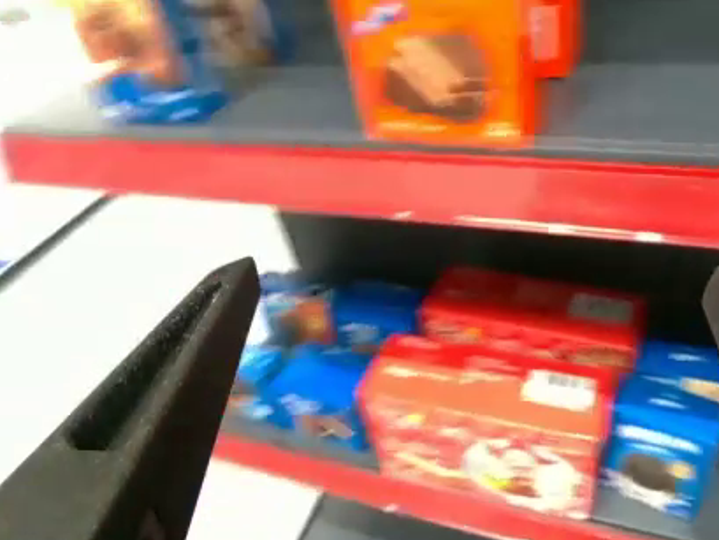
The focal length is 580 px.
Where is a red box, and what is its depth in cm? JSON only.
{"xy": [489, 421], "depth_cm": 64.5}
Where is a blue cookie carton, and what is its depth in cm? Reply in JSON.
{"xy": [672, 424], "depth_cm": 60.8}
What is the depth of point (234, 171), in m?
0.405
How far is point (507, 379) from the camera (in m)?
0.679
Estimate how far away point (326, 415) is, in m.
0.799
